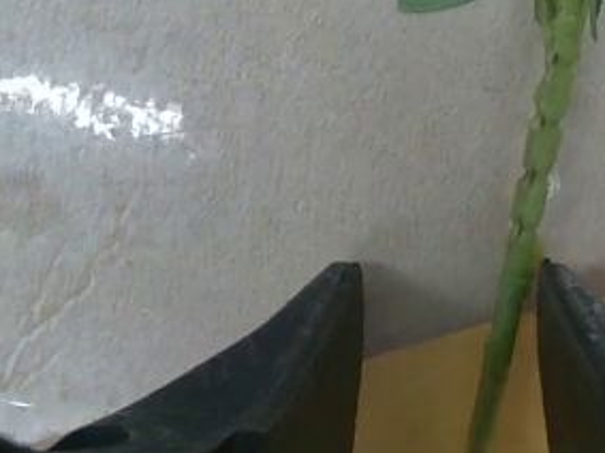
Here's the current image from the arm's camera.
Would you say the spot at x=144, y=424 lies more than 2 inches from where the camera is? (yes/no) yes
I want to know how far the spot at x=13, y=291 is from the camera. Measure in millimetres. ~160 millimetres
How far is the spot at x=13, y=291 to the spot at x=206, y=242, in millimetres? ~35 millimetres
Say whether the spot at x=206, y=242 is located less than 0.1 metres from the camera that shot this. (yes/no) no
